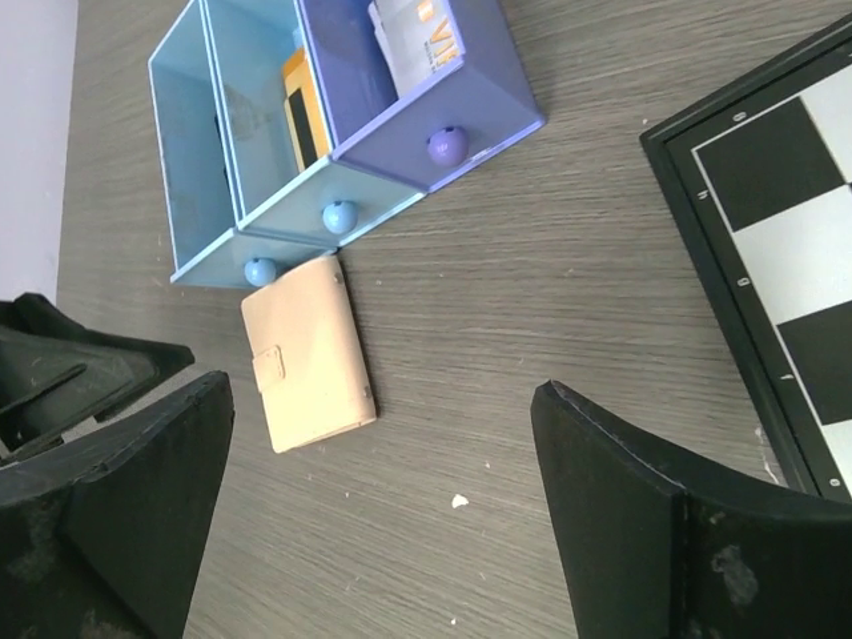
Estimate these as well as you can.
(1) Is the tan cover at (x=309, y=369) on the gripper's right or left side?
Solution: Left.
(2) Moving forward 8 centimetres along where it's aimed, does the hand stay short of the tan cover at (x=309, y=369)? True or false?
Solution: True.
